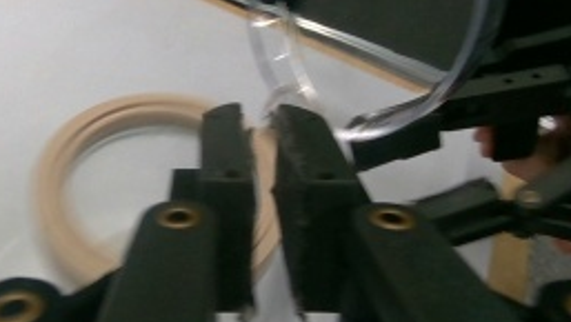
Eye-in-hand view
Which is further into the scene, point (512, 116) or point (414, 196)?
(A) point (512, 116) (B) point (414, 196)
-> (B) point (414, 196)
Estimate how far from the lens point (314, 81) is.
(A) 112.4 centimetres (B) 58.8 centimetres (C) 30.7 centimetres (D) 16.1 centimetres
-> (D) 16.1 centimetres
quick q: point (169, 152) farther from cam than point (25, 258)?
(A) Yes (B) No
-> (A) Yes
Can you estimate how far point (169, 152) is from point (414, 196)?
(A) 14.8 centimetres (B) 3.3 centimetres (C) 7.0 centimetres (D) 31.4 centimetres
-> (A) 14.8 centimetres
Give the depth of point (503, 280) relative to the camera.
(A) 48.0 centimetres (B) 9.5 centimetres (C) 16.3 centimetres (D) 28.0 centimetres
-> (D) 28.0 centimetres
